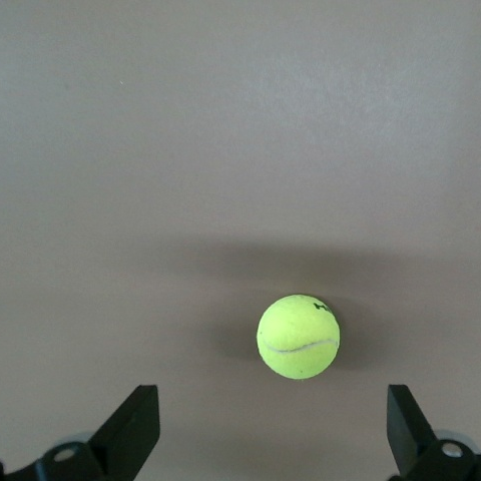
Q1. The gripper must shift which way to line up with the tennis ball at column 299, row 331, left or right?
A1. Right.

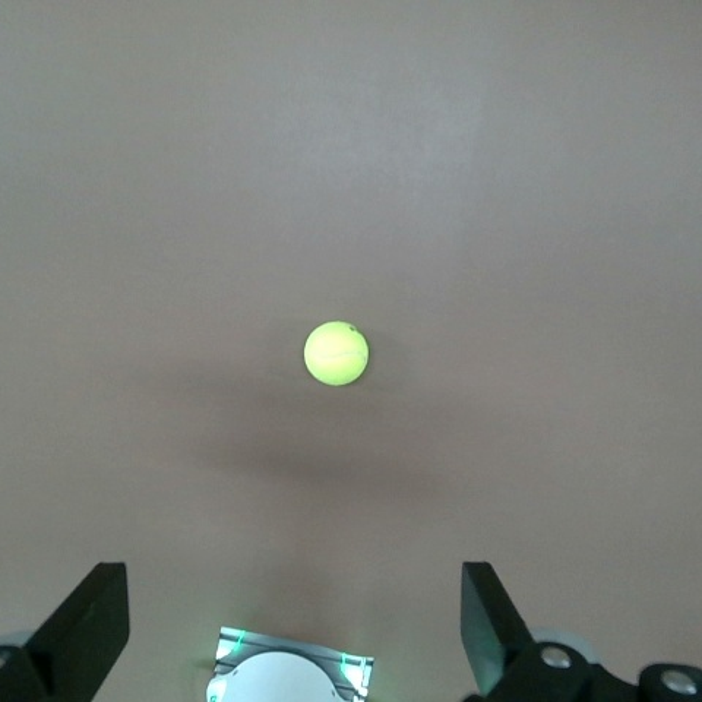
Q2. The gripper must shift which way to line up with the tennis ball at column 335, row 347, left or right?
A2. Right.

